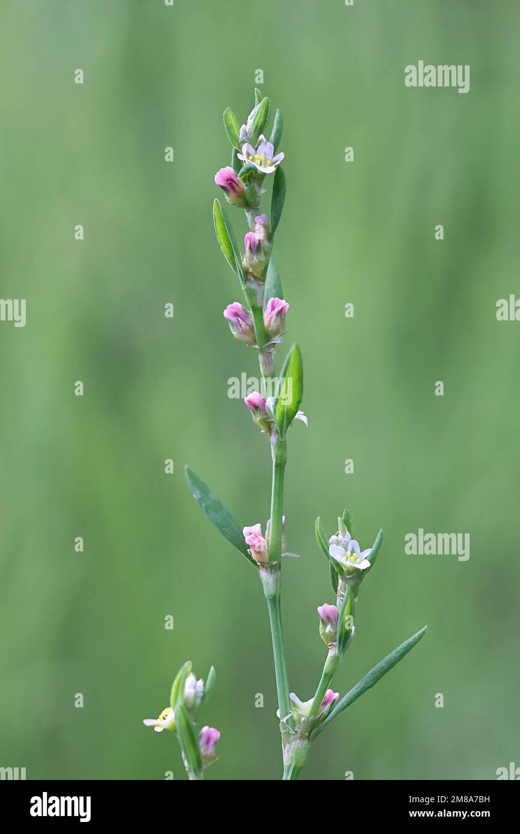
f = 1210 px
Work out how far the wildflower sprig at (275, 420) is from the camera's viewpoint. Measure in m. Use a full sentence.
The wildflower sprig at (275, 420) sits 0.147 m from the camera.
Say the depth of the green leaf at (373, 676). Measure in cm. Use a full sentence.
The z-distance from the camera to the green leaf at (373, 676) is 14.8 cm.
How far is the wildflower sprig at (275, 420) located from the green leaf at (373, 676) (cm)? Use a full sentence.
In the real scene, the wildflower sprig at (275, 420) and the green leaf at (373, 676) are separated by 3.4 cm, point to point.
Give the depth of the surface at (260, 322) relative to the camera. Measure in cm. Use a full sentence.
The distance from the camera to the surface at (260, 322) is 15.1 cm.
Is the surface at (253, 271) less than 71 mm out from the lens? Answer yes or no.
No
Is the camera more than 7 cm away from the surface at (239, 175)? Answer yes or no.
Yes
